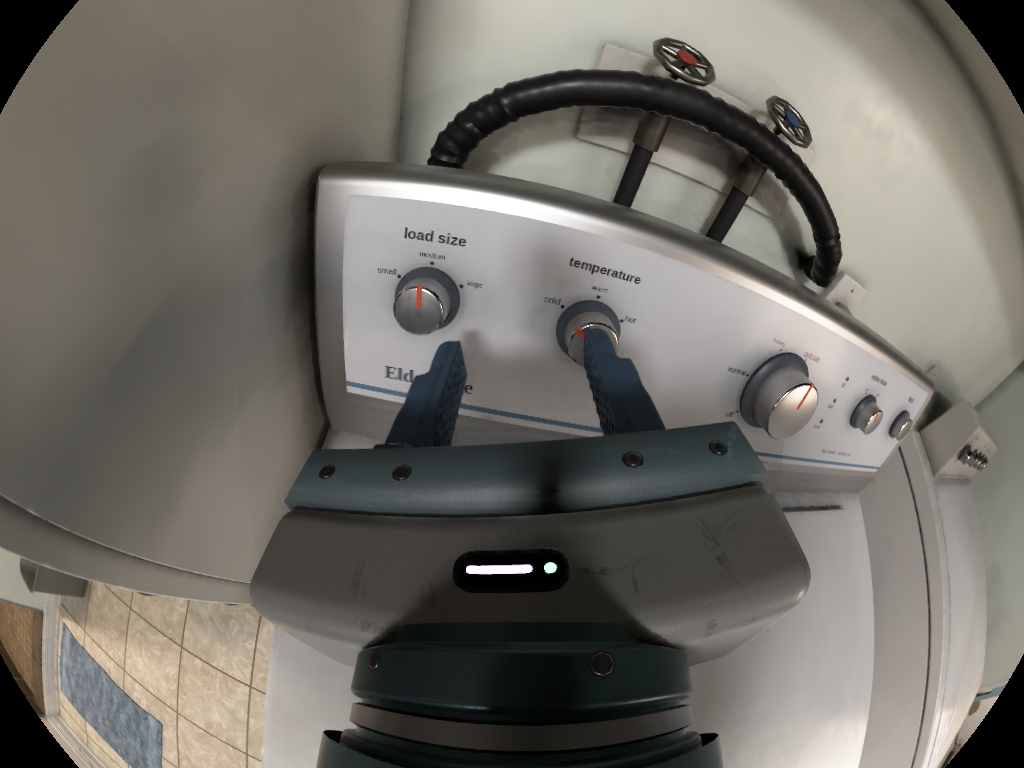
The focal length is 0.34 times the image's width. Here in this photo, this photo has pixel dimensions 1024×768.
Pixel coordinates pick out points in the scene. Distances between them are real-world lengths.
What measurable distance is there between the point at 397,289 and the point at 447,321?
34 mm

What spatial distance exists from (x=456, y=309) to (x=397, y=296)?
0.035 meters

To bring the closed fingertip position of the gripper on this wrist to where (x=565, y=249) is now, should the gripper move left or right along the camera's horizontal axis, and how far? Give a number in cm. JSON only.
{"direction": "right", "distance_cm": 2.3}

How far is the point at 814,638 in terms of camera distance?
0.194m

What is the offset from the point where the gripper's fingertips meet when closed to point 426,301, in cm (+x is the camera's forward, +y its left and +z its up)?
(0.8, 4.9, 2.8)

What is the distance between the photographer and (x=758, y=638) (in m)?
0.199

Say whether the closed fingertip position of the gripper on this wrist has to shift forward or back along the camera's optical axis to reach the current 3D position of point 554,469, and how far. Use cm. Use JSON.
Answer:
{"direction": "back", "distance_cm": 9.3}

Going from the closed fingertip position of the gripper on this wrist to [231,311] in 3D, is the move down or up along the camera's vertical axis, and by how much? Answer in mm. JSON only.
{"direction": "up", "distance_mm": 21}

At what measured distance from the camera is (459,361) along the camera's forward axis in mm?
155

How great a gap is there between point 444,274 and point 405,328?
36 millimetres

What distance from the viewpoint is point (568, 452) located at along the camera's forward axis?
0.242 ft

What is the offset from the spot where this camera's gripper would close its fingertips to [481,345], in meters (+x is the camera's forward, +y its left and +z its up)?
(0.046, 0.024, 0.009)

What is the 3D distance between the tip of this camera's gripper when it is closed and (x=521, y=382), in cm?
6.1

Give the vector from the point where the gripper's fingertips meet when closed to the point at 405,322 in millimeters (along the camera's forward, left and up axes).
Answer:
(14, 62, 18)

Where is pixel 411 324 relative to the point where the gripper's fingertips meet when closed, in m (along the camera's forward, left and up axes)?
(0.015, 0.059, 0.017)

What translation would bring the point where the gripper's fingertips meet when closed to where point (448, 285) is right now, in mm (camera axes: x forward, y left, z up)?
(19, 40, 39)

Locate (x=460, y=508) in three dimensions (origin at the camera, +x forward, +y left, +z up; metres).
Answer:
(0.064, 0.010, -0.024)

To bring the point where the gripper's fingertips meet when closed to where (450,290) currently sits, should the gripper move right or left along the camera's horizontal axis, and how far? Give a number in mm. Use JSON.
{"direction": "left", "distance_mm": 39}

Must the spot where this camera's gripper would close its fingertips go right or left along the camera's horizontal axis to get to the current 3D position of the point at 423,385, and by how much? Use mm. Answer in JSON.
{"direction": "left", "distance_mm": 39}

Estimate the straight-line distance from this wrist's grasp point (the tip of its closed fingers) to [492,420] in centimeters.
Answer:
9.0
